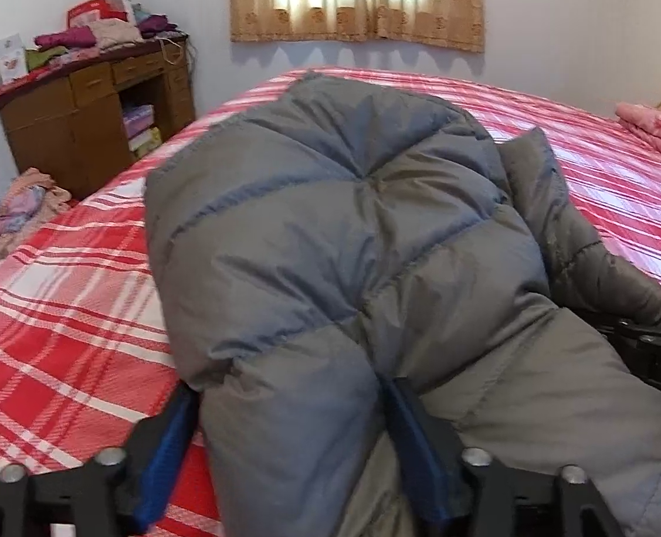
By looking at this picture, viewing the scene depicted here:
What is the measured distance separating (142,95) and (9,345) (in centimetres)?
205.9

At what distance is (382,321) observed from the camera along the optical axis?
118mm

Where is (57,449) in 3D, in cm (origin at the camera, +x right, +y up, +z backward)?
(-13.5, -9.0, -12.6)

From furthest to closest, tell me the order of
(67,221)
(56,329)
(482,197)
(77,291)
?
1. (67,221)
2. (77,291)
3. (56,329)
4. (482,197)

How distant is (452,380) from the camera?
12.7 centimetres

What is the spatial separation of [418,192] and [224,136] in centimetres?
8.0

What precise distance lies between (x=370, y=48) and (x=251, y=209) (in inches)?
87.10

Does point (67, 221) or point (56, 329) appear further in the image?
point (67, 221)

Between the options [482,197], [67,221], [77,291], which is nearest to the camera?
[482,197]

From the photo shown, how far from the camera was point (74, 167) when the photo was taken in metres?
1.212

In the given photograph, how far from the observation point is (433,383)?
125 mm

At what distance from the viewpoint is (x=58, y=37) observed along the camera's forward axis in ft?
3.413

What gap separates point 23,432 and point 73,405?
37 millimetres

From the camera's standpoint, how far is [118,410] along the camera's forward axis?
15.1 cm

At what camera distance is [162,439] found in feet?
0.254

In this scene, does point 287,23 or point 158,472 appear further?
point 287,23

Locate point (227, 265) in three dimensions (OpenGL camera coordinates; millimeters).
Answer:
(-30, 1, -104)

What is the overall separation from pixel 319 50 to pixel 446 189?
2192 mm

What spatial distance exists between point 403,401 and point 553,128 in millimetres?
866

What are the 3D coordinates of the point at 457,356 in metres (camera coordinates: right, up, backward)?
(0.046, -0.031, -0.123)

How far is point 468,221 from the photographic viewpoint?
140 millimetres

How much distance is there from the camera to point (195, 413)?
100 millimetres

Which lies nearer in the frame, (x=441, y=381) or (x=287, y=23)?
(x=441, y=381)
